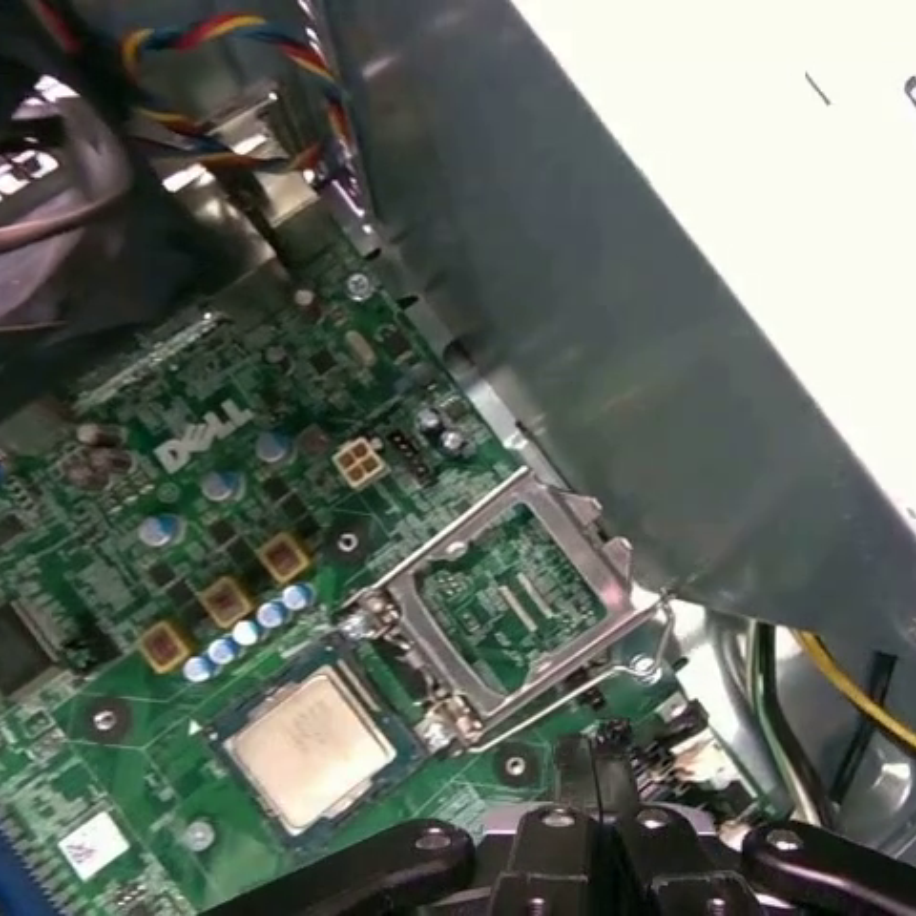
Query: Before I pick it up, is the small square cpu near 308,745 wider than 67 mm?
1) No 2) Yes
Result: 1
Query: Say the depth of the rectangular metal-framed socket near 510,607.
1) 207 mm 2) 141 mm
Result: 1
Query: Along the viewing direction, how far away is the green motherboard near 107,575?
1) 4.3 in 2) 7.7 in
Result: 2
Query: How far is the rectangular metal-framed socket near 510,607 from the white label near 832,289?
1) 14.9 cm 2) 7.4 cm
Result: 1
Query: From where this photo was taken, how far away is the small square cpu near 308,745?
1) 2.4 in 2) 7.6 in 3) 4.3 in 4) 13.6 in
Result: 2
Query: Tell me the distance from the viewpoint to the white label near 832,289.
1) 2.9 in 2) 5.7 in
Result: 1
